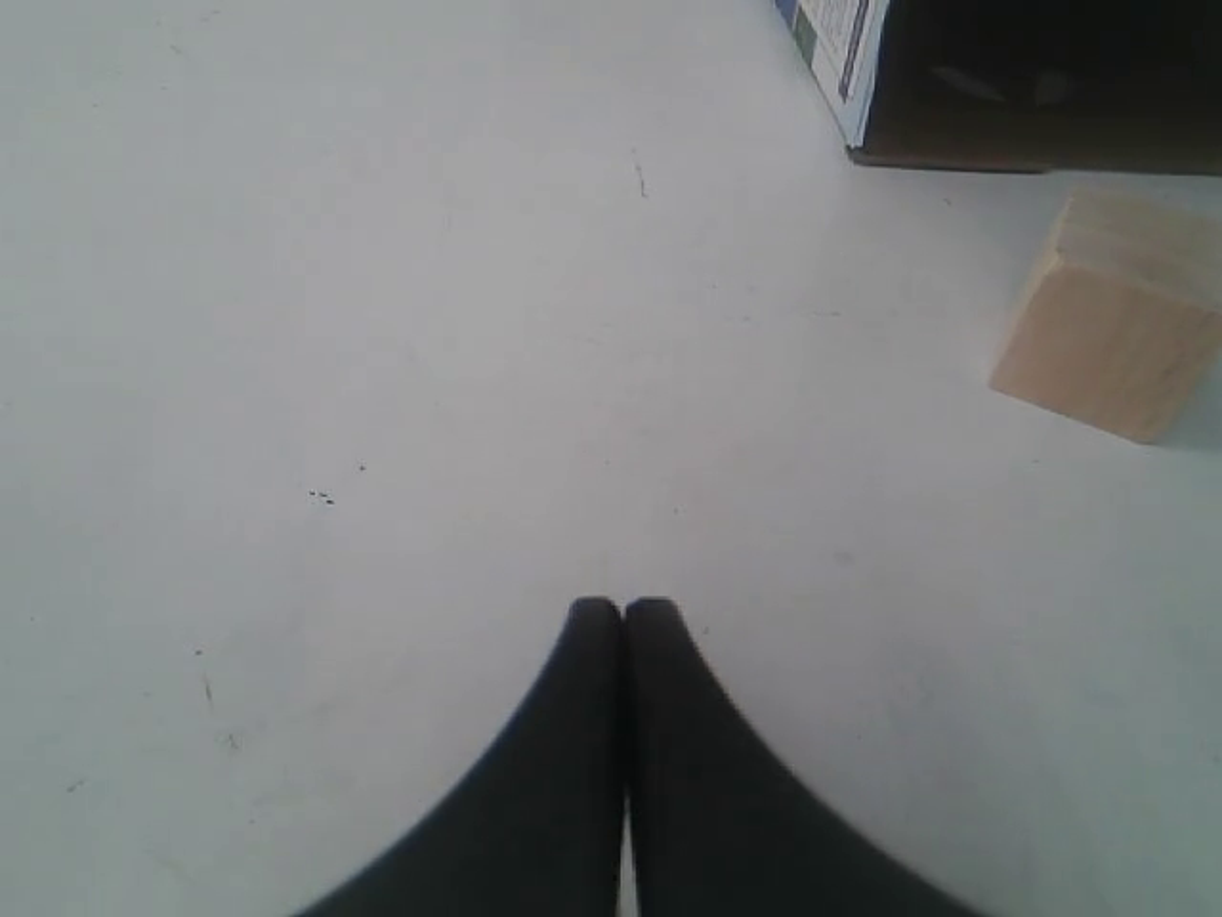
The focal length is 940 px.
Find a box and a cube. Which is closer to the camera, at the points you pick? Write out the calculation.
Box: pixel (1032, 79), depth ≈ 52.3 cm
Cube: pixel (1117, 316), depth ≈ 31.9 cm
Compare the depths: 31.9 < 52.3
Closer to the camera: cube
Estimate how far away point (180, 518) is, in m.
0.284
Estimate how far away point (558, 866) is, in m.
0.064
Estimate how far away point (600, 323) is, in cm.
36.7
